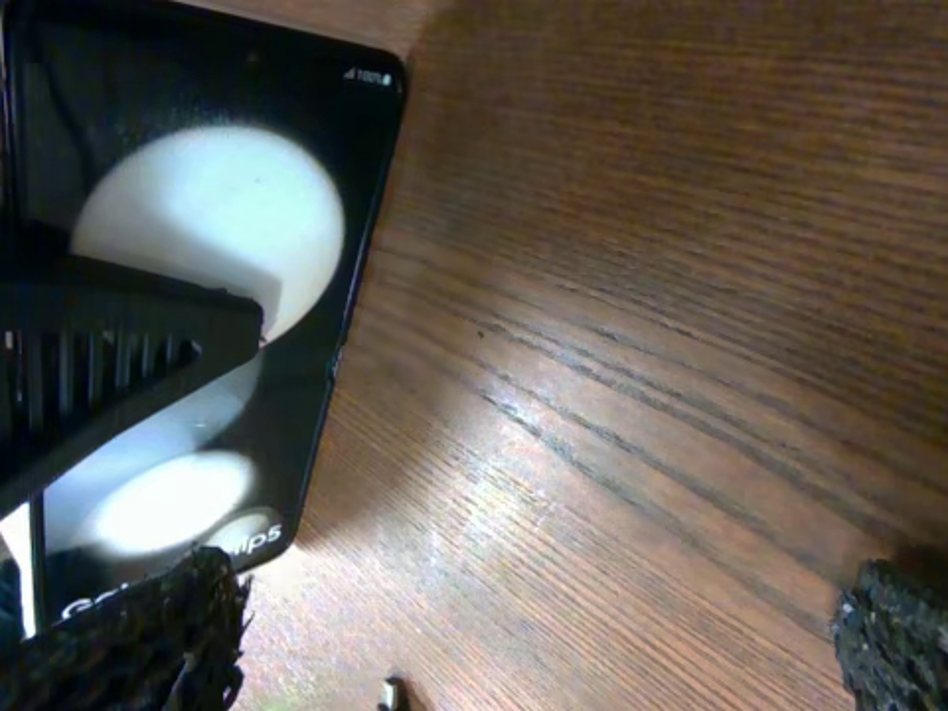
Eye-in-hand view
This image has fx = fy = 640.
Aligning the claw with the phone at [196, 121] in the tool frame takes 0.066 m to the left and 0.061 m up.
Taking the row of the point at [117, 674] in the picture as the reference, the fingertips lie above it.
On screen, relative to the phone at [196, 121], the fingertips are lower.
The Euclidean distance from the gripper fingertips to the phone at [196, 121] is 0.105 m.
